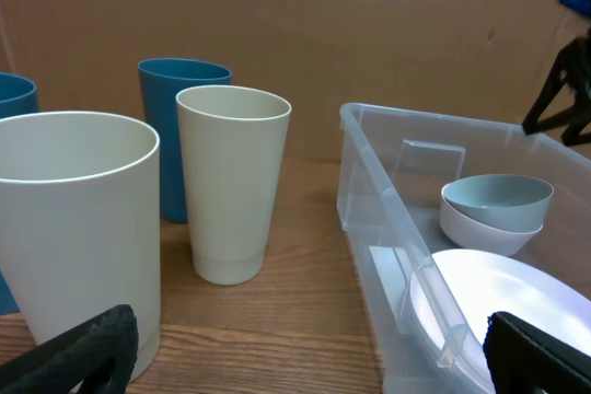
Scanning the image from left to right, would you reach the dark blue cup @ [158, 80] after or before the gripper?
before

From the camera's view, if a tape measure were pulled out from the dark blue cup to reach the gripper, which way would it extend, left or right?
right

